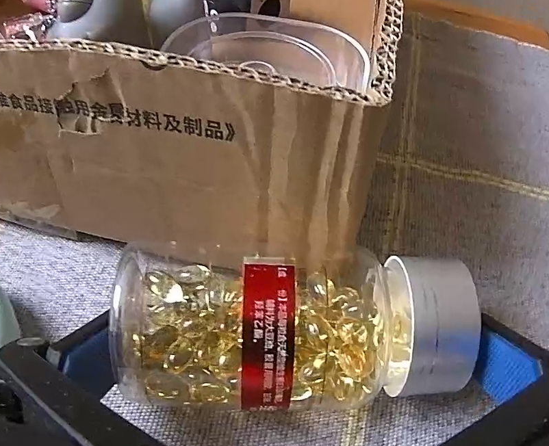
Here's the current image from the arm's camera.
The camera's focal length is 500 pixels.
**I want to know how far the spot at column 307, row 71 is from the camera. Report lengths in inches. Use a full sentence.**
Seen from the camera, the spot at column 307, row 71 lies at a depth of 6.4 inches.

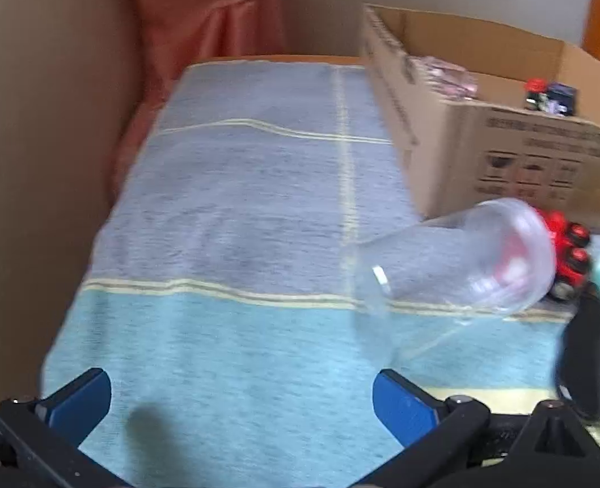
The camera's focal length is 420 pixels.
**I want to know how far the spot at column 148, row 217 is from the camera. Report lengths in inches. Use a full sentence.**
Seen from the camera, the spot at column 148, row 217 lies at a depth of 8.7 inches.

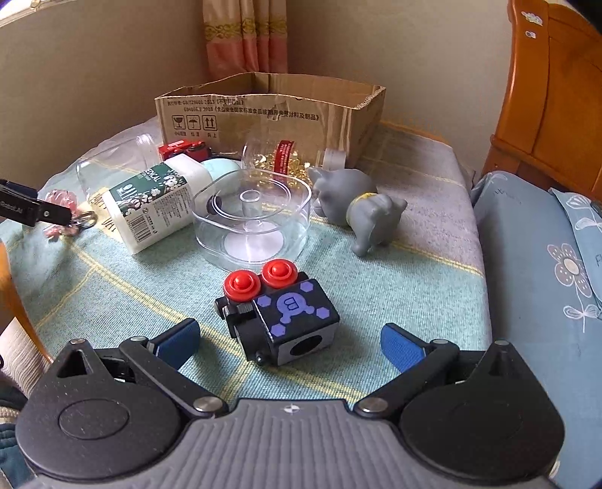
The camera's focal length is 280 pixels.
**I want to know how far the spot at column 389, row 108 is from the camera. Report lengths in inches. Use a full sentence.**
Seen from the camera, the spot at column 389, row 108 lies at a depth of 32.8 inches.

